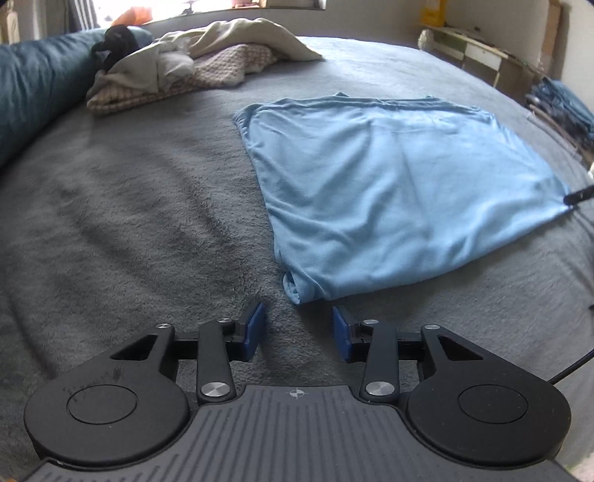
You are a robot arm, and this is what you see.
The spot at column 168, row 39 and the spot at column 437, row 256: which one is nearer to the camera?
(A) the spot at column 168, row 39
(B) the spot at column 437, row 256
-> (B) the spot at column 437, row 256
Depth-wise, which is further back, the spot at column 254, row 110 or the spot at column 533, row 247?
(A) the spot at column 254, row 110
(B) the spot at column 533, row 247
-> (A) the spot at column 254, row 110
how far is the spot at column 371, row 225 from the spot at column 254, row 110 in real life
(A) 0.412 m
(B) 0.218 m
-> (B) 0.218 m
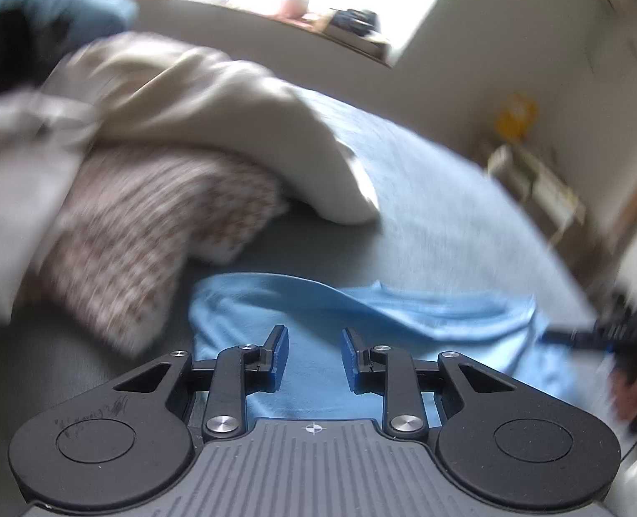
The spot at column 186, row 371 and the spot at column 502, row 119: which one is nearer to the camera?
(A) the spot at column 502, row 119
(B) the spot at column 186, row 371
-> (B) the spot at column 186, row 371
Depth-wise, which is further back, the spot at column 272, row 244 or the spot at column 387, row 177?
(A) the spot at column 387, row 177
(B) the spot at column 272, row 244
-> (A) the spot at column 387, row 177
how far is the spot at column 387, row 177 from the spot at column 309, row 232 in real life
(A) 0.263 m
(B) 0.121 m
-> (A) 0.263 m
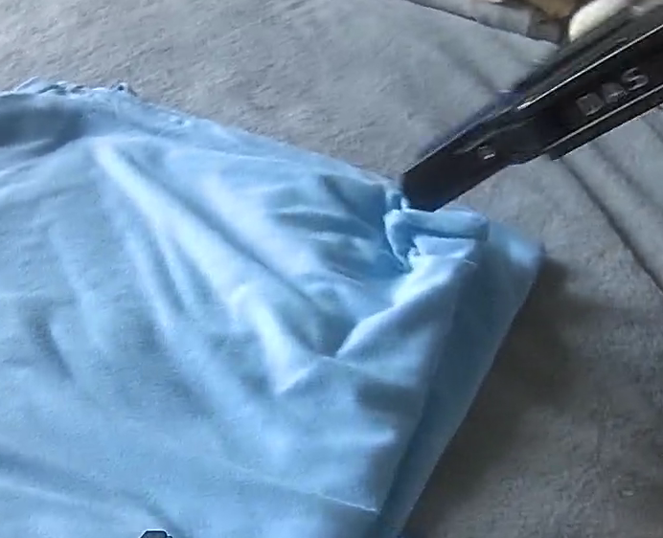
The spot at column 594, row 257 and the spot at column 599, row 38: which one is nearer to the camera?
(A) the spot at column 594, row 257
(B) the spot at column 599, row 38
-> (B) the spot at column 599, row 38
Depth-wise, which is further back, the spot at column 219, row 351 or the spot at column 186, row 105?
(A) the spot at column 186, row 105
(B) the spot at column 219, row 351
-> (A) the spot at column 186, row 105
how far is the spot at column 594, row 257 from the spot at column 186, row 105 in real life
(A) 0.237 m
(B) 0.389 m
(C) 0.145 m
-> (A) 0.237 m
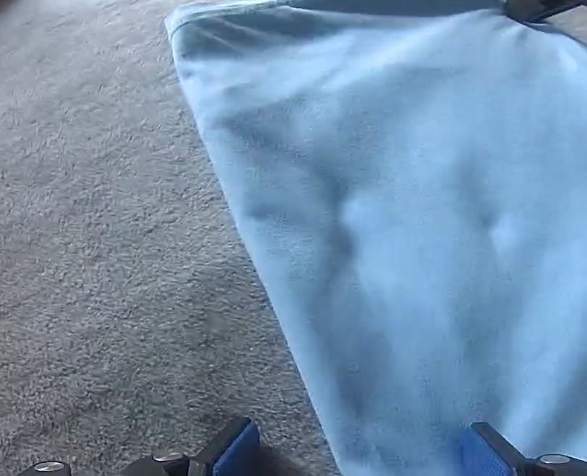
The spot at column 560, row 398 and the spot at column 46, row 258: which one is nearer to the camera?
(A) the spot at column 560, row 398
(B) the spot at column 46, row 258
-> (A) the spot at column 560, row 398
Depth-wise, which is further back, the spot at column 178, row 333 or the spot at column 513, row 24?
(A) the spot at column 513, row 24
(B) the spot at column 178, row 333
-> (A) the spot at column 513, row 24
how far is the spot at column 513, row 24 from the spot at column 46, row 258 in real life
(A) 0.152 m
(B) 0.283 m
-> (B) 0.283 m
